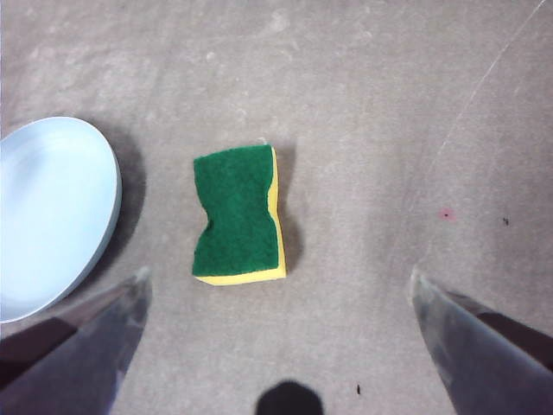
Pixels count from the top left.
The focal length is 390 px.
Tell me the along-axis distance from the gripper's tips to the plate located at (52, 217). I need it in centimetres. Around 23.0 centimetres forward.
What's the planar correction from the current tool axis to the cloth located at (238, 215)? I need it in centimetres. Move 3.3 centimetres to the left and 3.7 centimetres down.
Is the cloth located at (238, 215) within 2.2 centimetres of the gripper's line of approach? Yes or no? no
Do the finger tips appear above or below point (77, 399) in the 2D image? In the 2D image, the finger tips are above point (77, 399).
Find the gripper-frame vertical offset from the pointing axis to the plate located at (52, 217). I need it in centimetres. The up/down move of the end effector in its own frame that lines it up with the plate located at (52, 217) is 7.3 centimetres down.
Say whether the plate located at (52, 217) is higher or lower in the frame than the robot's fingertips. In the frame, the plate located at (52, 217) appears higher than the robot's fingertips.
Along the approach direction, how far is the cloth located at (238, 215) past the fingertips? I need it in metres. Looks like 0.149 metres.
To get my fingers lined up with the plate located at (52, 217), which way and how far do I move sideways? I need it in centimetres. 22.0 centimetres to the left, approximately.
